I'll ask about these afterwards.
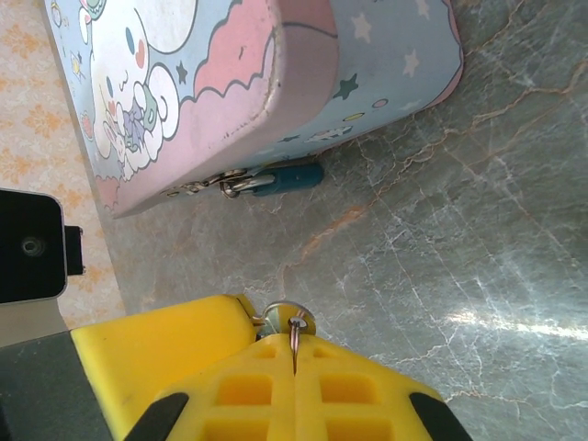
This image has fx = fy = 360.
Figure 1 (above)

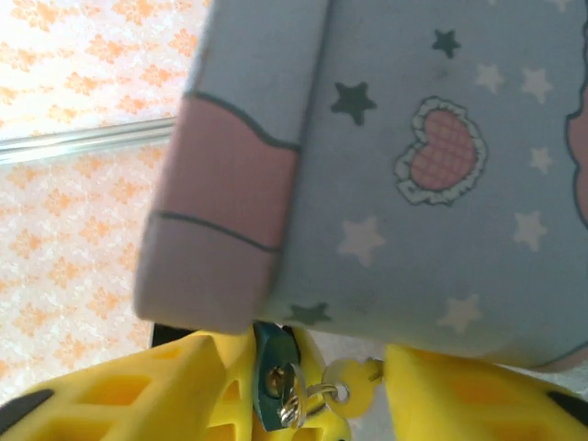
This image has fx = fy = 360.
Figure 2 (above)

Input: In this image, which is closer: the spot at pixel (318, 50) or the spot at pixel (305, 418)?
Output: The spot at pixel (318, 50).
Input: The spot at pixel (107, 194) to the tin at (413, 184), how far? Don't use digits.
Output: Seventy-eight centimetres.
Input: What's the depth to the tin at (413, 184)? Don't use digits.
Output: Five centimetres.
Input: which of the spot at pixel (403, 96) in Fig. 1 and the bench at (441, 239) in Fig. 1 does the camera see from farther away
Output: The bench at (441, 239) in Fig. 1.
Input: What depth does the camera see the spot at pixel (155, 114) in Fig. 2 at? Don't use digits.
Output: Seventy-four centimetres.
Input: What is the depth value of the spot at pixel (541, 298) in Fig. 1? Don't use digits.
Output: Eleven centimetres.
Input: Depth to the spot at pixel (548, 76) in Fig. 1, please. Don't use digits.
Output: Nine centimetres.
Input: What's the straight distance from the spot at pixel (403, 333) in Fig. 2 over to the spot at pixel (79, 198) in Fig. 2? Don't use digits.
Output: Seventy-nine centimetres.
